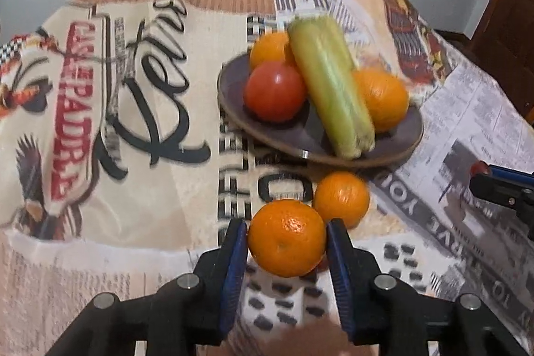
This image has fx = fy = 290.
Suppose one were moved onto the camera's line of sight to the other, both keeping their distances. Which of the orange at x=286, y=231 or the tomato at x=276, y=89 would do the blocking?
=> the orange
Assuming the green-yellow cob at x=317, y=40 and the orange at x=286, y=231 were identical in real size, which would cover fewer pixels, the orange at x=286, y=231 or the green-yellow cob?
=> the green-yellow cob
